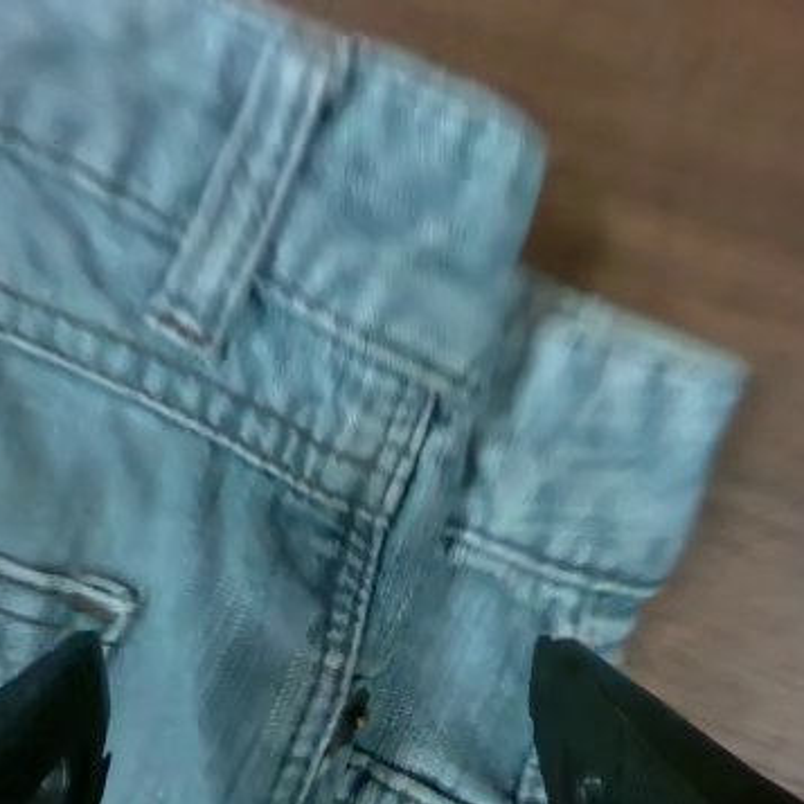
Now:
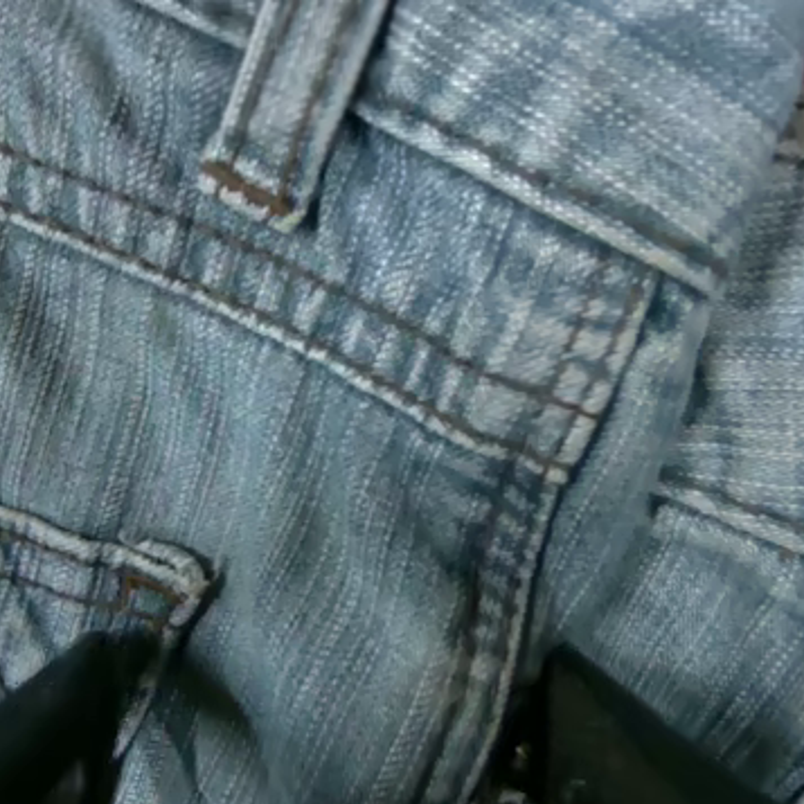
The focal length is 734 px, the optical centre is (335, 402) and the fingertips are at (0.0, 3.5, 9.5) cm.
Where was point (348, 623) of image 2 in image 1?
[239, 630]
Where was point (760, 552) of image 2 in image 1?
[507, 571]
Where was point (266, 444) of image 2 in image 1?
[184, 502]
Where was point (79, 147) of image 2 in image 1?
[62, 293]
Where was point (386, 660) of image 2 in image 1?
[266, 655]
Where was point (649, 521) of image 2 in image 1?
[445, 555]
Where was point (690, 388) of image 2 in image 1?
[463, 465]
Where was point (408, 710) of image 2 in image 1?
[281, 689]
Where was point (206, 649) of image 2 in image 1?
[131, 657]
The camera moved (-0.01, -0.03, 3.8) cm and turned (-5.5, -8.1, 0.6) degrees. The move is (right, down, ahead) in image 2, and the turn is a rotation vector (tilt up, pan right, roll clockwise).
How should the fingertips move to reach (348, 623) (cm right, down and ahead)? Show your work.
Match in image 1: (239, 630)
Lens distortion: small
Corrected for the turn = (239, 630) rotated by (5.5, 8.1, -0.6) degrees = (346, 554)
Disparity in y = 554 − 623 = -69 px
Pixels from centre = 554 − 402 = 152 px
Depth = (focal length × move down − pixels from centre × move ahead) ÷ disparity = (734 × (-0.03) − 152 × 3.8) ÷ (-69) = (-22.02 − 577.6) ÷ (-69) = -599.62 ÷ (-69) = 8.7 cm
Right of the camera = (x − centre x) × depth ÷ focal length = (348 − 335) × 8.7 ÷ 734 = 0.2 cm
Down from the camera = (y − centre y) × depth ÷ focal length = (623 − 402) × 8.7 ÷ 734 = 2.6 cm
From the fingertips = (right, down, depth) − fingertips = (0.2, 2.6, 8.7) − (0.0, 3.5, 9.5) = (0.2, -0.9, -0.8) cm
Is that point where the fingertips would close? maybe
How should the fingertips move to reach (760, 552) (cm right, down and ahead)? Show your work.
Match in image 1: (507, 571)
Lens distortion: small
Corrected for the turn = (507, 571) rotated by (5.5, 8.1, -0.6) degrees = (618, 501)
Disparity in x = 618 − 760 = -142 px
Pixels from centre = 618 − 335 = 283 px
Depth = (focal length × move right − pixels from centre × move ahead) ÷ disparity = (734 × (-0.01) − 283 × 3.8) ÷ (-142) = (-7.34 − 1075.4) ÷ (-142) = -1082.74 ÷ (-142) = 7.6 cm
Right of the camera = (x − centre x) × depth ÷ focal length = (760 − 335) × 7.6 ÷ 734 = 4.4 cm
Down from the camera = (y − centre y) × depth ÷ focal length = (552 − 402) × 7.6 ÷ 734 = 1.6 cm
From the fingertips = (right, down, depth) − fingertips = (4.4, 1.6, 7.6) − (0.0, 3.5, 9.5) = (4.4, -1.9, -1.9) cm
Is that point where the fingertips would close? no
